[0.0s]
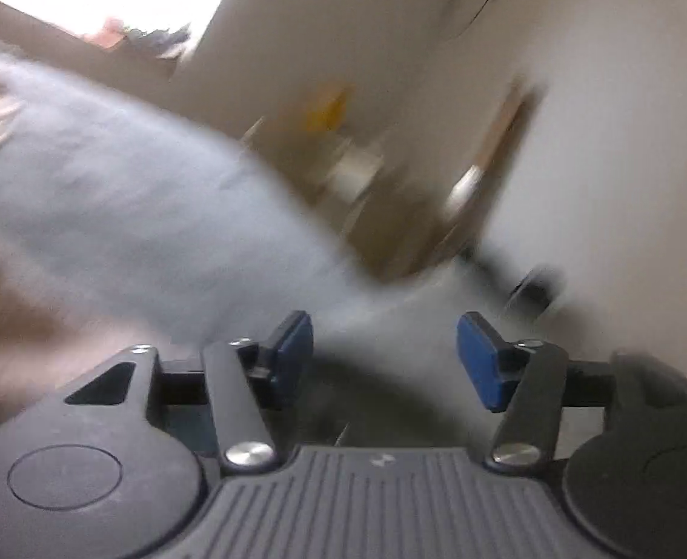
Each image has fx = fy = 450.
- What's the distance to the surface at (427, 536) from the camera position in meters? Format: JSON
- {"estimate_m": 0.050}
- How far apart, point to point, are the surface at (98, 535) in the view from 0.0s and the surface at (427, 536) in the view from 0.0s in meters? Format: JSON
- {"estimate_m": 0.043}
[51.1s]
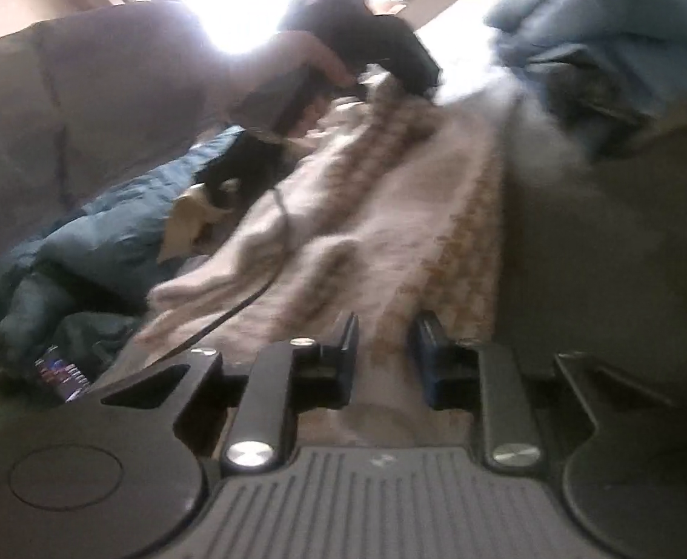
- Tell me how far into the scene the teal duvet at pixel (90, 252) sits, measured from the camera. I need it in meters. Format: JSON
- {"estimate_m": 0.927}
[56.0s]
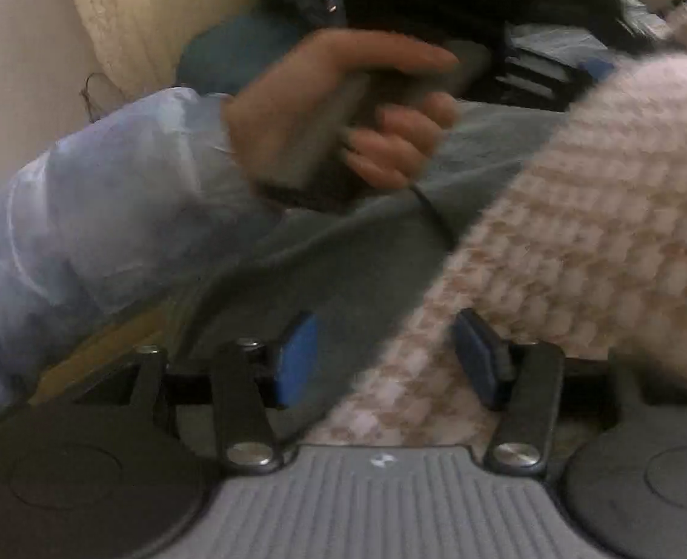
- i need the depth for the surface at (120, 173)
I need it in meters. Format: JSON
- {"estimate_m": 0.199}
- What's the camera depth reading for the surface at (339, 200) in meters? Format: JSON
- {"estimate_m": 0.214}
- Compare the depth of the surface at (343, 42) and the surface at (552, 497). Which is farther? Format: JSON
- {"estimate": "surface at (343, 42)"}
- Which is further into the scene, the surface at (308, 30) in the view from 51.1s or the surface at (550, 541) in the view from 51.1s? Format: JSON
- {"estimate": "surface at (308, 30) in the view from 51.1s"}
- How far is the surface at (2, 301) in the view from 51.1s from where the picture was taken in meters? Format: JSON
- {"estimate_m": 0.859}
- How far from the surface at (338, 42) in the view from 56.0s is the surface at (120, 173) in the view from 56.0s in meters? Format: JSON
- {"estimate_m": 0.126}
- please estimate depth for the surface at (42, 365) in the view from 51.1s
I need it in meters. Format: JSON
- {"estimate_m": 0.784}
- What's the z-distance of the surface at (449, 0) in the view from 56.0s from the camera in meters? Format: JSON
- {"estimate_m": 0.186}
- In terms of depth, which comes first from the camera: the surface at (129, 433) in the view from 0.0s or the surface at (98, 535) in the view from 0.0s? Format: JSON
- {"estimate": "surface at (98, 535) in the view from 0.0s"}
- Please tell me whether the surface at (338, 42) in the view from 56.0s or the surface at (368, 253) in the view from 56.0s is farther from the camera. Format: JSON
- {"estimate": "surface at (368, 253) in the view from 56.0s"}
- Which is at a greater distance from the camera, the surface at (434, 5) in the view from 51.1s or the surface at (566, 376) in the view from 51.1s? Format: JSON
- {"estimate": "surface at (434, 5) in the view from 51.1s"}
